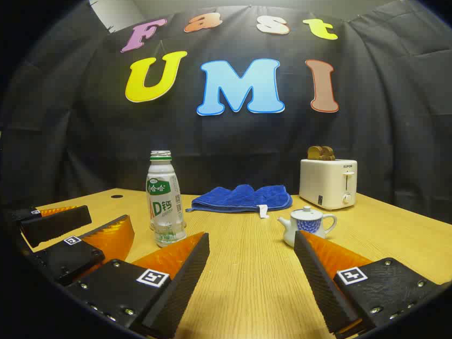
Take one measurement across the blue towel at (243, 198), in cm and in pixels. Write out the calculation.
Actual size: about 31.4 cm
Endpoints: (195, 198), (291, 198)
Apparent size = 291 - 195 = 96 px
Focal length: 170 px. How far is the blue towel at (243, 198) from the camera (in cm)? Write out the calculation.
Distance from the camera = focal length * actual size / apparent size = 170 * 31.4 / 96 = 55.6 cm
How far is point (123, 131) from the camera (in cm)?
64.1
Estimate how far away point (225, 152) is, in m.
0.68
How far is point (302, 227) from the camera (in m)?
0.26
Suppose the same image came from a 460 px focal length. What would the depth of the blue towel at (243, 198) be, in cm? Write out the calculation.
Distance from the camera = focal length * actual size / apparent size = 460 * 31.4 / 96 = 150.5 cm
